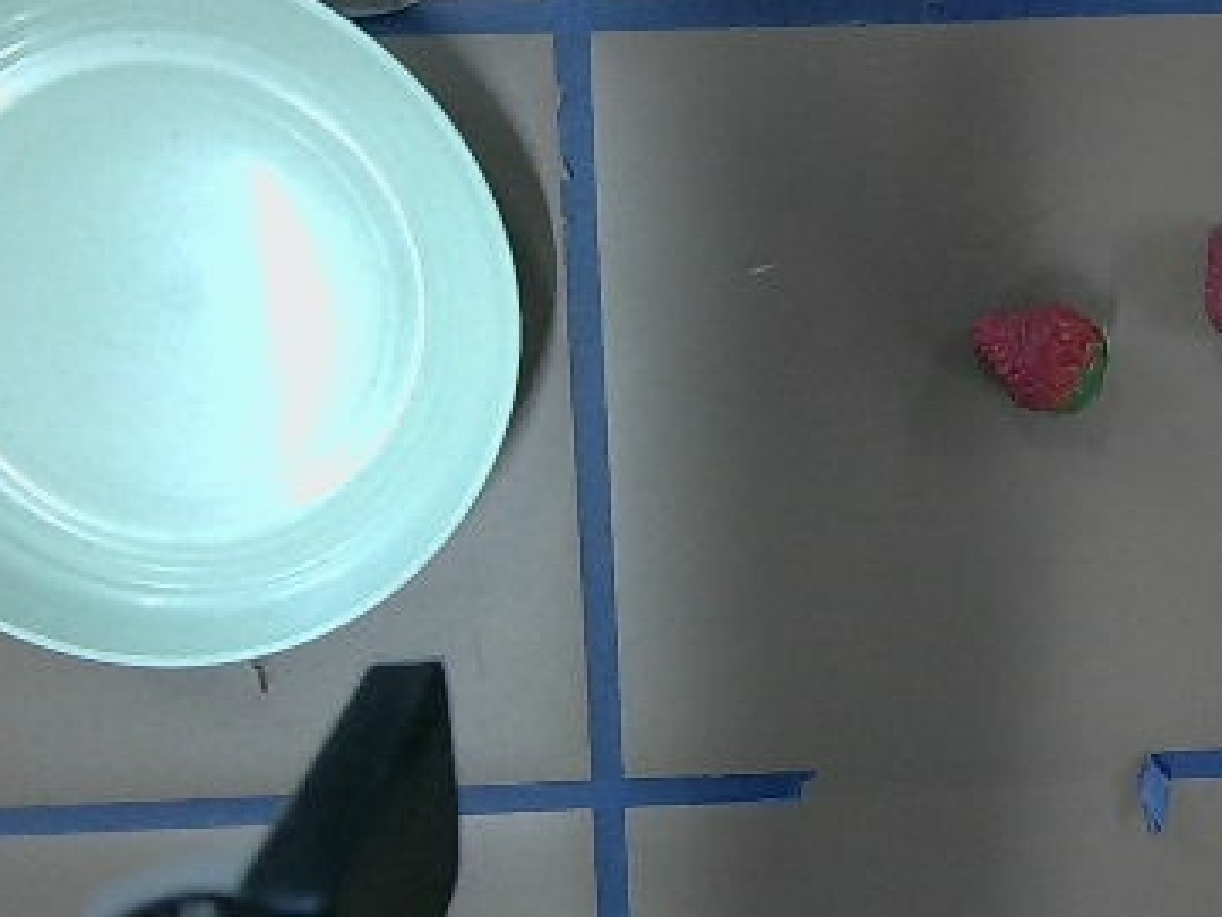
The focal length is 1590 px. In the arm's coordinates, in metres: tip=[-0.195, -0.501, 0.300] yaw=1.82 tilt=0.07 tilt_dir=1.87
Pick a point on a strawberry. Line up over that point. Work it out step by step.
Strawberry: at (1043, 351)
Where the gripper would land: (799, 238)
Offset right in the image ~ 0.066 m
Offset up in the image ~ -0.029 m
Image right, in the arm's axes = (cos(yaw), sin(yaw)) = (cos(1.82), sin(1.82)) = (-0.247, 0.969)
Image up, in the arm's axes = (-sin(yaw), cos(yaw)) = (-0.969, -0.247)
Move = offset right * image right + offset up * image up = 0.066 * (-0.247, 0.969) + (-0.029) * (-0.969, -0.247) = (0.012, 0.071) m
New position = tip + move = (-0.195, -0.501) + (0.012, 0.071) = (-0.183, -0.430) m
Distance to move = sqrt(0.012**2 + 0.071**2) = 0.072 m
Lined up before moving (within 0.02 m)? 0.072 >= 0.02, so no
